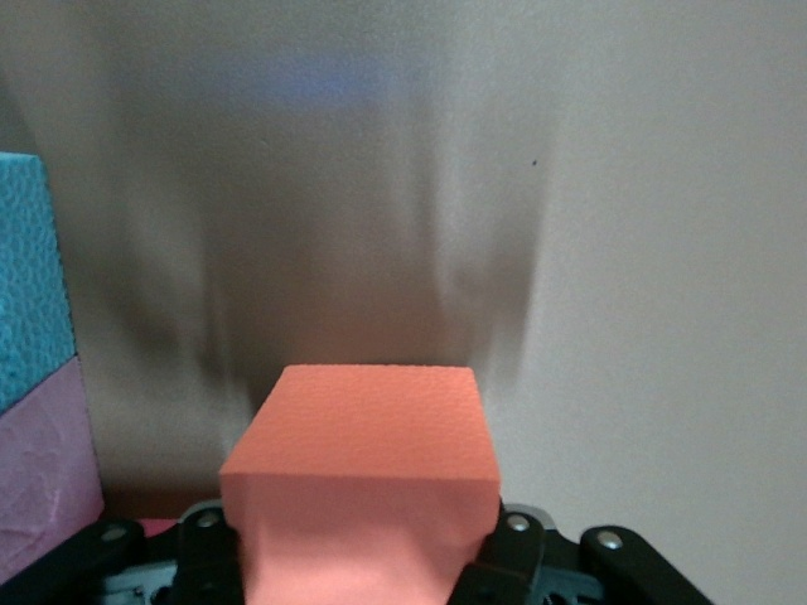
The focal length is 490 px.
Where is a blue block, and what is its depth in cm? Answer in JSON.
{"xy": [38, 343], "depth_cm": 12.8}
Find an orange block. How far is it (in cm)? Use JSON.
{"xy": [359, 479], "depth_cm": 9.9}
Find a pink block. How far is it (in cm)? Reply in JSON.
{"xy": [48, 469], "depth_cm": 13.5}
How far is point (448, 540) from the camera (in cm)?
10.4
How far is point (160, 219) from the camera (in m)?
0.135
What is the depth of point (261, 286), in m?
0.145
